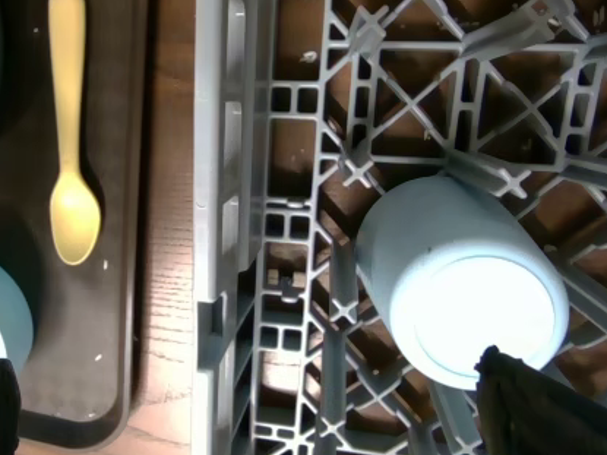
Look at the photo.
Query: Pixel [278, 208]: how much farther than pixel [367, 264]?
Result: around 4.1 cm
Query: Pixel [104, 262]: how much farther than pixel [590, 444]?
Result: around 21.3 cm
Query: Pixel [259, 444]: how much farther than pixel [176, 13]?
Result: around 4.8 cm
Query: What's the depth to pixel [106, 192]?
Result: around 27.4 cm
Query: I'm wondering how far pixel [106, 192] is from pixel [104, 262].
Result: around 4.5 cm
